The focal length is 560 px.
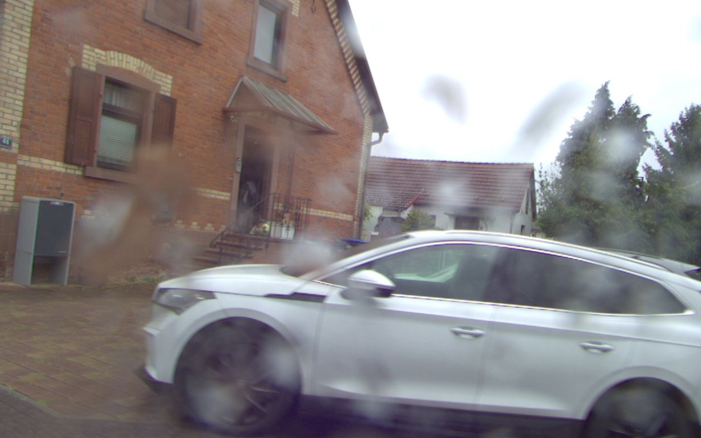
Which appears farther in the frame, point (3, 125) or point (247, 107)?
point (247, 107)

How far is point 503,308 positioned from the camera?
369 centimetres

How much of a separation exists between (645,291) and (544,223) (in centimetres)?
2319

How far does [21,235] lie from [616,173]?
77.1 feet

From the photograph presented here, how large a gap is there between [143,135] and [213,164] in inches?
66.7

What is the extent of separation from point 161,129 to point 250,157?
14.8ft

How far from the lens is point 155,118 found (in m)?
11.0

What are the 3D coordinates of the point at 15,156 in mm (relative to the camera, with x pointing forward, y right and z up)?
(8981, -5041, 903)

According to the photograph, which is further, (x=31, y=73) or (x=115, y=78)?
(x=115, y=78)

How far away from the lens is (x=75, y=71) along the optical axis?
9.68 m

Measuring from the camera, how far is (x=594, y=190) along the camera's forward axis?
26.1 metres

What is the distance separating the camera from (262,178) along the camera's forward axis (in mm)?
16461

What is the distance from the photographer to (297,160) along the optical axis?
1447 centimetres

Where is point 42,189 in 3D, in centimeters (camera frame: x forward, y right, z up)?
(939, -488, 45)

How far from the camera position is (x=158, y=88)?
11025 millimetres

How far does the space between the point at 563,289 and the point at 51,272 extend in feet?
27.8

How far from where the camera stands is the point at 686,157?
141 ft

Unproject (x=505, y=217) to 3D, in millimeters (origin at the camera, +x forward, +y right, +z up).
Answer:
(30562, 8535, 62)

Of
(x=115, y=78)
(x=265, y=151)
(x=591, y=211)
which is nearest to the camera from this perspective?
(x=115, y=78)

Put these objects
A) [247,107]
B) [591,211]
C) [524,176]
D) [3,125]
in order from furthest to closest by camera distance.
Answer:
[524,176]
[591,211]
[247,107]
[3,125]

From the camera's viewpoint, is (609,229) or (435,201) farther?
(435,201)

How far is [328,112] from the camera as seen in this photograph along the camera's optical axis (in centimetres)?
1533

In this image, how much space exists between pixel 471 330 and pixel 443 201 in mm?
28917
